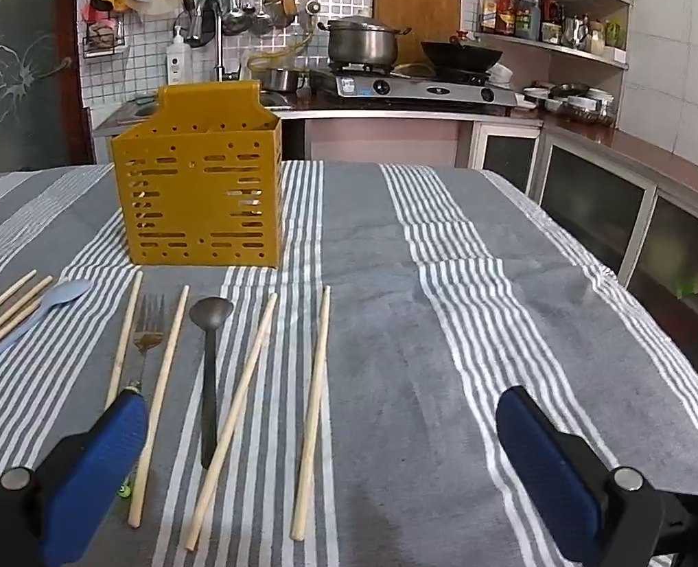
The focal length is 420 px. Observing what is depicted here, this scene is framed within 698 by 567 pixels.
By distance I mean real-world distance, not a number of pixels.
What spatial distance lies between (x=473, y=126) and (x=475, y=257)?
1.08 metres

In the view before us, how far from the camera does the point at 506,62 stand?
70.42 inches

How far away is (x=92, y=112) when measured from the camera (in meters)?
1.37

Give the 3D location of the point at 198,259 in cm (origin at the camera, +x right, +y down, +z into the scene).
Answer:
(-14.2, -2.2, 38.1)

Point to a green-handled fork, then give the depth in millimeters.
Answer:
(145,336), 290 millimeters

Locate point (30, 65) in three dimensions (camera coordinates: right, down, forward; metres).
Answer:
(-1.270, -0.875, 1.167)

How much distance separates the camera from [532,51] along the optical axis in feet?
5.89

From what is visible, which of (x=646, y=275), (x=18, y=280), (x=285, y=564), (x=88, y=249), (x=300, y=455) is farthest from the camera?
(x=646, y=275)

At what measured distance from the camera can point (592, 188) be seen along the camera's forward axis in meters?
1.26

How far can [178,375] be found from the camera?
26.2cm

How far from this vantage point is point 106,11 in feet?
3.48

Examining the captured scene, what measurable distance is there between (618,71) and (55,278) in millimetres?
2143

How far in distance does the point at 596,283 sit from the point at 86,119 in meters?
1.77

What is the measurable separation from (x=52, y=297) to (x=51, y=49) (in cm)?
155.8

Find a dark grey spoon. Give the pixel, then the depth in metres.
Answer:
(208, 364), 0.274 metres

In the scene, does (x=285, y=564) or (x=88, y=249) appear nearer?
(x=285, y=564)

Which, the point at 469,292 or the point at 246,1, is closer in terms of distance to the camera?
the point at 469,292

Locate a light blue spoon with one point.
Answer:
[64,294]

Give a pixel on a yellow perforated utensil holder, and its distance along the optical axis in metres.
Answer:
[199,186], 0.345 metres

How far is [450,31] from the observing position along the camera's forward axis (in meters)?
1.62

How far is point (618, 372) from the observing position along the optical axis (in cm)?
27.2
